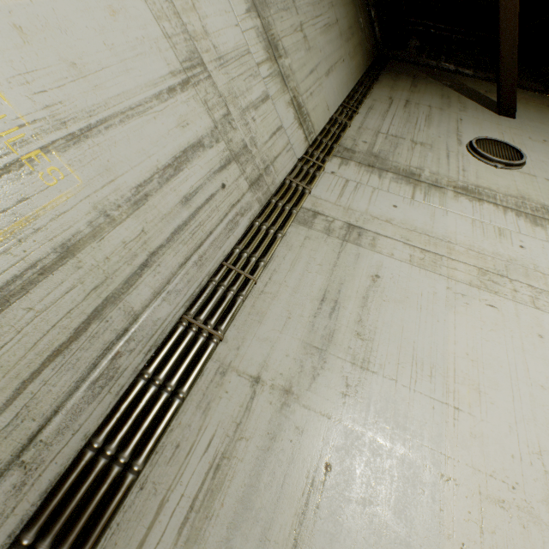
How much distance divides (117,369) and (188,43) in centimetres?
251

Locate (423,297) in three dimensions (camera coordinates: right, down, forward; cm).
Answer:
(130, 20, 239)

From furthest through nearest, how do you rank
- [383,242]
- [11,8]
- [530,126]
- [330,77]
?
[530,126] > [330,77] > [383,242] > [11,8]

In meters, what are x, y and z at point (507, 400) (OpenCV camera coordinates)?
(1.61, 0.87, 1.90)

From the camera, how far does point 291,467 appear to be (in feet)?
5.09

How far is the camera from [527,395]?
194cm

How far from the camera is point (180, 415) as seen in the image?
65.4 inches

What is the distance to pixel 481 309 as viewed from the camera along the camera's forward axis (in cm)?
237

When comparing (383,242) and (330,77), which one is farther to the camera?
(330,77)

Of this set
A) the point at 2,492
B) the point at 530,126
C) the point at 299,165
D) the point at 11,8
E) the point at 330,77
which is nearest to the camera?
the point at 2,492

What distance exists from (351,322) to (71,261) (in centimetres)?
189

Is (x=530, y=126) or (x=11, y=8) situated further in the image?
(x=530, y=126)

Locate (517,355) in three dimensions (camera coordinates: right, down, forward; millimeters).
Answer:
(1883, 628, 2125)

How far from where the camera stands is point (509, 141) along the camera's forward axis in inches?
181

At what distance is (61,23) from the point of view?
1518mm

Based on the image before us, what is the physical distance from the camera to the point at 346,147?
393 centimetres

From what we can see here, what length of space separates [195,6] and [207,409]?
3.14 meters

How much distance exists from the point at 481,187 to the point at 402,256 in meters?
1.99

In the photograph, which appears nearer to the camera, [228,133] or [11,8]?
[11,8]

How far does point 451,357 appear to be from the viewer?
6.77 ft

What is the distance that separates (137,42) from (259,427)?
265 cm

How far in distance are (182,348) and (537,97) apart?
9132 millimetres

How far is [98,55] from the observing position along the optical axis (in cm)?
166
